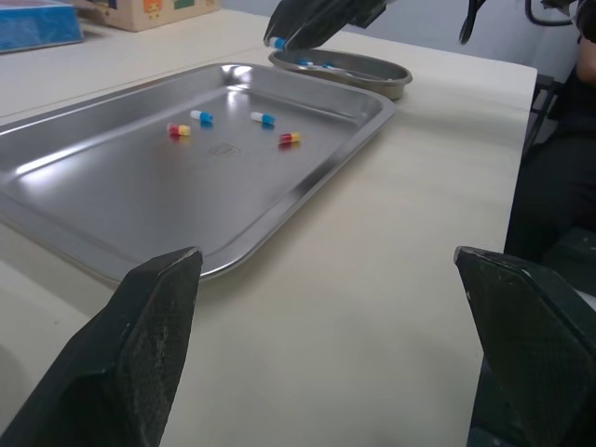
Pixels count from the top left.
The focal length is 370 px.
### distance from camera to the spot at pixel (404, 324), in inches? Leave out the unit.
6.5

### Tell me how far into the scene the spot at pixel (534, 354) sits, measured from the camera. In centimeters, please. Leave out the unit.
7.0

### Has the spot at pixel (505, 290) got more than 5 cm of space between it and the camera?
yes

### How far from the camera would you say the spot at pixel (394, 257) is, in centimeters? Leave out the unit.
20.1

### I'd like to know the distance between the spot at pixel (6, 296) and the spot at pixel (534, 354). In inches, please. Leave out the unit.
7.3

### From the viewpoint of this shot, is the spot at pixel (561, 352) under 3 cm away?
no

